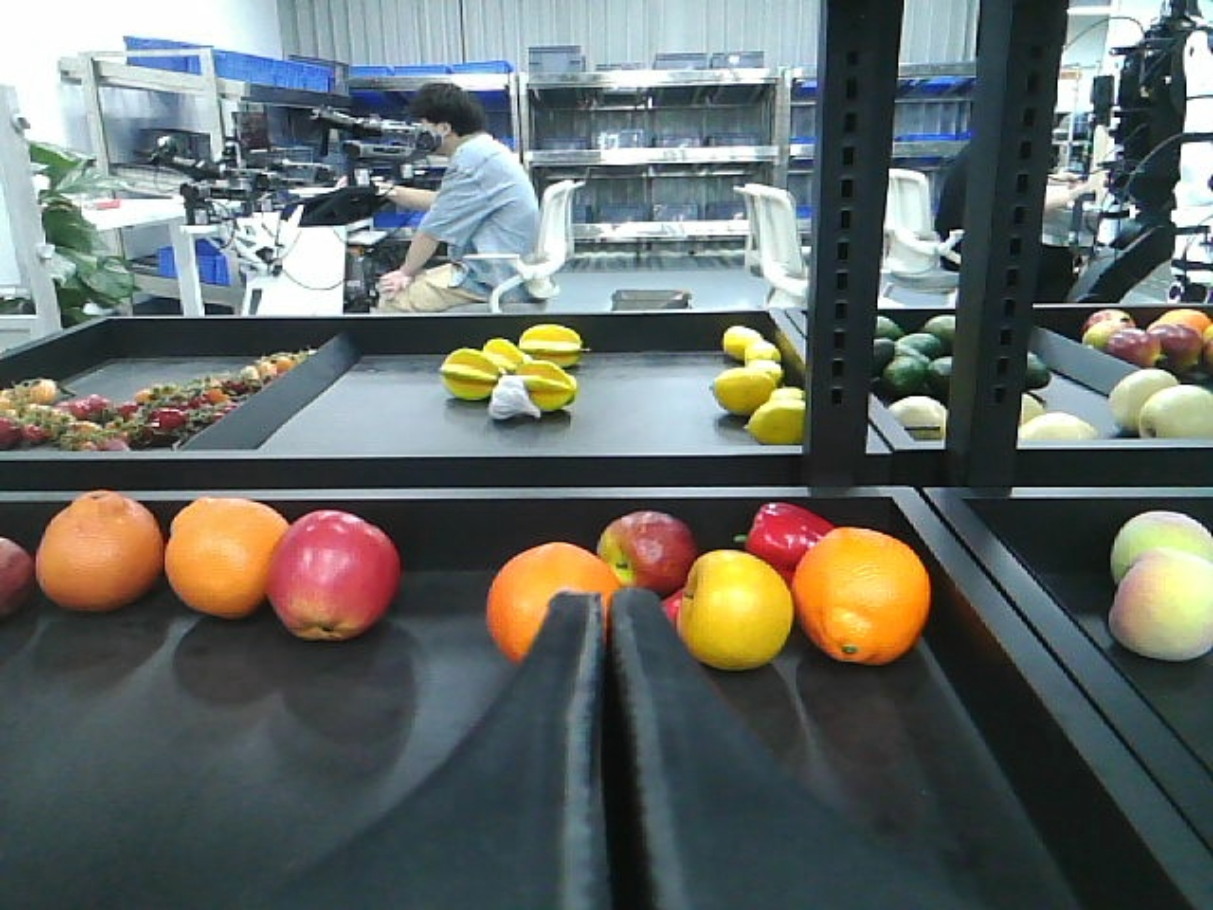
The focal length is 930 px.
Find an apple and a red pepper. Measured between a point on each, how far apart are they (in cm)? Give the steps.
Apple: at (334, 567), depth ≈ 67.8 cm
Red pepper: at (785, 529), depth ≈ 74.4 cm
Difference in the image plane ≈ 34.0 cm
Depth difference = 74.4 - 67.8 = 6.6 cm
Straight-line distance = sqrt(difference in the image plane^2 + depth difference^2) = sqrt(34.0^2 + 6.6^2) = 34.6 cm
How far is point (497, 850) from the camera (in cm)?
6.4
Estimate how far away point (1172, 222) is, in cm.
220.5
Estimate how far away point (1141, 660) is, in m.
0.66
